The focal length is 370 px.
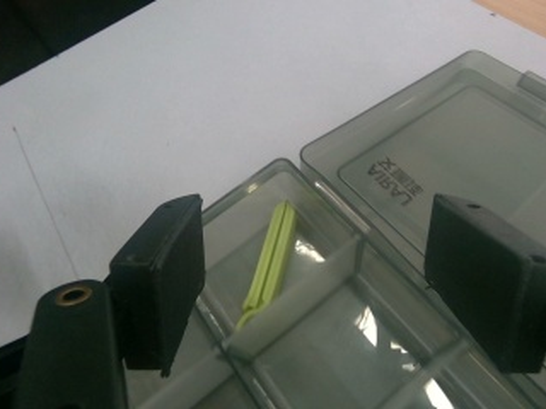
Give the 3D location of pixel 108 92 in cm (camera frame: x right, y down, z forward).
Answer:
(-11.5, -7.8, 26.1)

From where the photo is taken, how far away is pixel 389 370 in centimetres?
15.0

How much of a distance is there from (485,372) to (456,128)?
0.12 metres

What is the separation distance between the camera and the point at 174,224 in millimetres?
84

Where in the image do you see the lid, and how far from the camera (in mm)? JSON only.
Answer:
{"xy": [483, 161], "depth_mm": 188}

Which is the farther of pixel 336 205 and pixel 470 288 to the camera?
pixel 336 205

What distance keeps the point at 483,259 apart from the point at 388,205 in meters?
0.10

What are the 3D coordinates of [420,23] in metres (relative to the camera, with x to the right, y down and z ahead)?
(0.099, -0.122, 0.244)

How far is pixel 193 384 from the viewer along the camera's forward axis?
13.8 centimetres

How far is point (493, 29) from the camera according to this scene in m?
0.23

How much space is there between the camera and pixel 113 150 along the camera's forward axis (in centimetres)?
23.4

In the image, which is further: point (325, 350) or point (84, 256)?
point (84, 256)

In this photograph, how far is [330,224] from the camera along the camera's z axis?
0.524 feet

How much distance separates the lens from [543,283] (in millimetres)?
66

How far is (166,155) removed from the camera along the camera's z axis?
224 mm

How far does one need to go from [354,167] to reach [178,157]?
104 mm

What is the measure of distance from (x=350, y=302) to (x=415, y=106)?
0.12 m

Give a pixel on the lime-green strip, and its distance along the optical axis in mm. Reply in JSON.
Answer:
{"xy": [267, 266], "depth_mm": 166}
